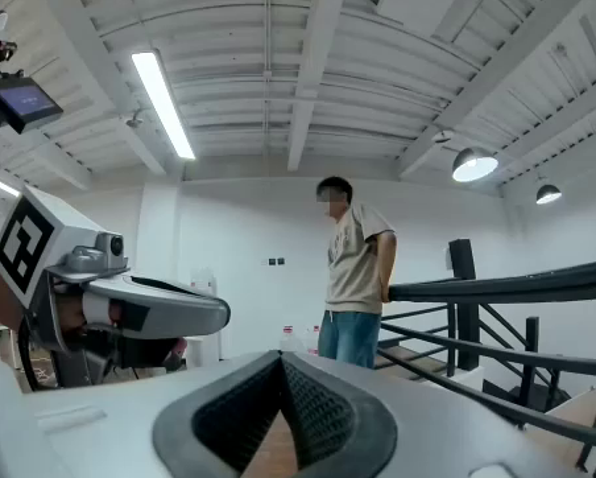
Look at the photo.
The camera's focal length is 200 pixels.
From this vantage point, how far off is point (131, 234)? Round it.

It's roughly 2.0 metres from the lens.

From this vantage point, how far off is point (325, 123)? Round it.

It's roughly 2.1 metres from the lens.

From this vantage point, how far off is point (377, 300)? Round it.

It's roughly 1.0 metres from the lens.

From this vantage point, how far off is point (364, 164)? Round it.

It's roughly 2.7 metres from the lens.

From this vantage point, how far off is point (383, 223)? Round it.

It's roughly 1.0 metres from the lens.

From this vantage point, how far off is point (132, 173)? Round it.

It's roughly 2.1 metres from the lens.

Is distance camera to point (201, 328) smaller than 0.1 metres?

No

